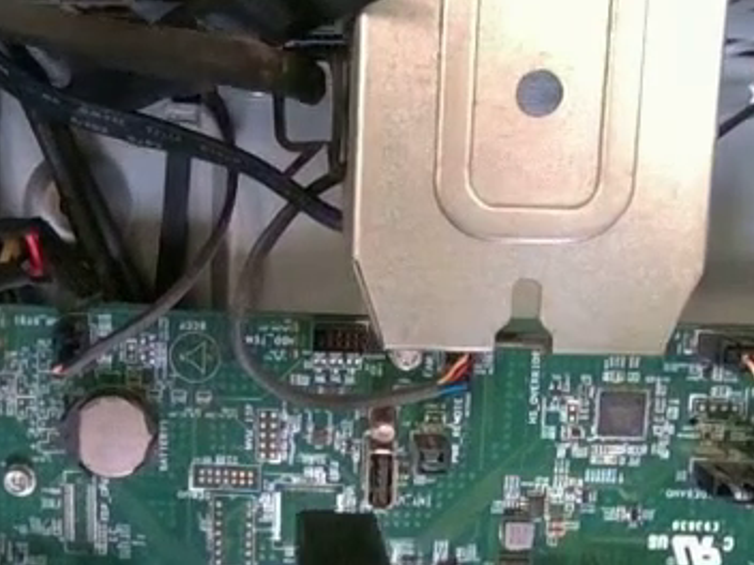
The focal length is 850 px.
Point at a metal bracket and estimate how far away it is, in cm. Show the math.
Pixel: (538, 75)
Edges: (358, 55), (717, 69)
Span in pixels = sqrt((717 - 358)^2 + (69 - 55)^2) = 359 px
Real span: about 4.7 cm
Depth = focal length * real span / span in pixels = 850 * 4.7 / 359 = 11.1 cm
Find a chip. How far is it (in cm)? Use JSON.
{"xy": [620, 420], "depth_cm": 19.9}
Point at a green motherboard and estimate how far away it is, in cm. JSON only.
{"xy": [624, 484], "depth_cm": 20.1}
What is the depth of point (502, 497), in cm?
20.3
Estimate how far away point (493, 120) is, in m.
0.112
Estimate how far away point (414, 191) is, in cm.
11.3
